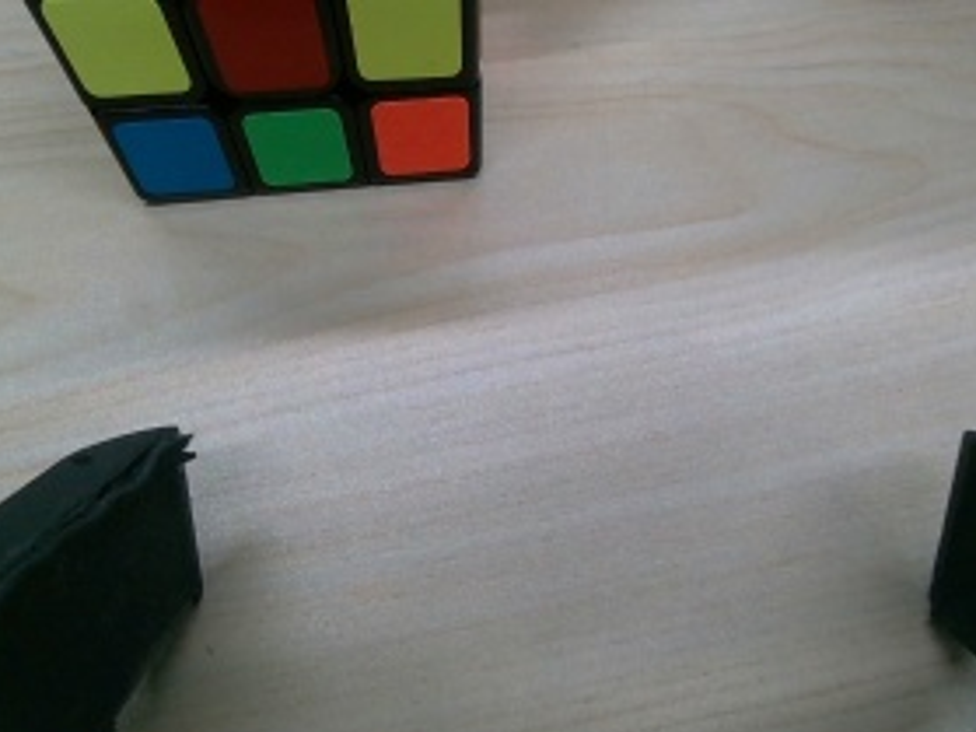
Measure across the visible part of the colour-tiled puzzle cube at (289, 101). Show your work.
Actual size ≈ 5.5 cm
Opposite edges: (82, 101), (477, 101)
Size in the image = 477 - 82 = 395 px
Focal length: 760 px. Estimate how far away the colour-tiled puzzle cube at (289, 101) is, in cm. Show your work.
Depth = focal length × actual size / size in the image = 760 × 5.5 / 395 = 10.6 cm
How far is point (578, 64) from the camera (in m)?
0.139
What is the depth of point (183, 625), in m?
0.096
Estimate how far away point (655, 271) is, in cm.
11.9
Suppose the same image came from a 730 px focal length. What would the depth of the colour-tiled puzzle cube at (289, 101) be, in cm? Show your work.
Depth = focal length × actual size / size in the image = 730 × 5.5 / 395 = 10.2 cm
